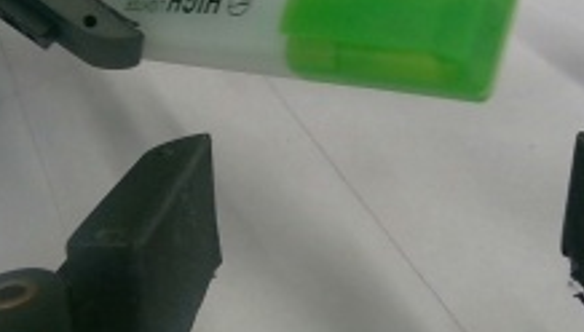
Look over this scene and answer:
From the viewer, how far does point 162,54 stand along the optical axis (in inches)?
5.83

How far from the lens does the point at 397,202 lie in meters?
0.20

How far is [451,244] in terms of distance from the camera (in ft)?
0.60

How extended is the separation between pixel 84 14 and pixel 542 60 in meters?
0.17

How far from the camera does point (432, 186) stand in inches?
7.74

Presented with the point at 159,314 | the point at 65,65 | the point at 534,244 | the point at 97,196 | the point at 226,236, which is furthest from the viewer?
the point at 65,65

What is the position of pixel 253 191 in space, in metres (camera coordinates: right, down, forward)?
(-0.013, 0.009, 0.210)

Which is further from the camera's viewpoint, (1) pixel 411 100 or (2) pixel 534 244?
(1) pixel 411 100

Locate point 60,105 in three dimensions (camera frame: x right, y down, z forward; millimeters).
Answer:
(-97, -26, 252)

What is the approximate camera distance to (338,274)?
0.18m

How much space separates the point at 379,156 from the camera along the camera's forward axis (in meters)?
0.21

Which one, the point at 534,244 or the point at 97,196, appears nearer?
the point at 534,244

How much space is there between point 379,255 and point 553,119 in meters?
0.08

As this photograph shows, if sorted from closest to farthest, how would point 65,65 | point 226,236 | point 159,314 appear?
point 159,314 < point 226,236 < point 65,65

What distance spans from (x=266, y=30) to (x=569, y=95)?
0.14 m

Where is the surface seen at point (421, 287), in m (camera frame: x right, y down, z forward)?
(0.040, 0.037, 0.177)

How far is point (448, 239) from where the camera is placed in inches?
7.25

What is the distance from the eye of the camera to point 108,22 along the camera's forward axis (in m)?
0.14

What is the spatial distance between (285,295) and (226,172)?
0.06 metres

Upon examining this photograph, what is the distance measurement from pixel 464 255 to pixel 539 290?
0.079 feet

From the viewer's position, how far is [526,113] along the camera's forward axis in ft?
0.68

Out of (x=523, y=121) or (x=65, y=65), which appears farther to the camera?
(x=65, y=65)

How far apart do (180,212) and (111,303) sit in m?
0.02
